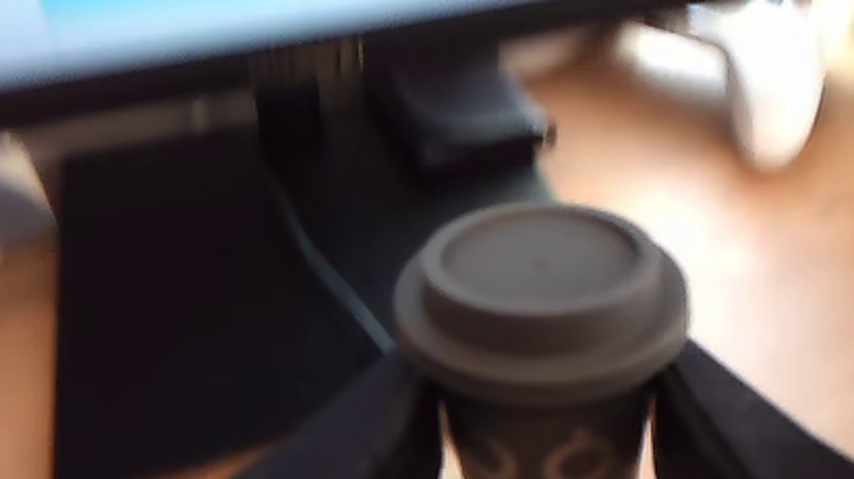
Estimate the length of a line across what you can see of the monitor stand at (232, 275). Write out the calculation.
True span: about 17.6 cm
Opposite edges: (59, 330), (540, 179)
Span in pixels = sqrt((540 - 59)^2 + (330 - 179)^2) = 504 px
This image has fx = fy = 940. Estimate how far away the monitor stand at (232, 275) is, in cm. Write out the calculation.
Distance = focal length * true span / span in pixels = 940 * 17.6 / 504 = 32.8 cm
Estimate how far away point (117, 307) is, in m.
0.311
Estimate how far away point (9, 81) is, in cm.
22.0
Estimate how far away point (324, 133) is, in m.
0.389
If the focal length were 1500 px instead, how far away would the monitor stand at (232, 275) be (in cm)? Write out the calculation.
Distance = focal length * true span / span in pixels = 1500 * 17.6 / 504 = 52.4 cm
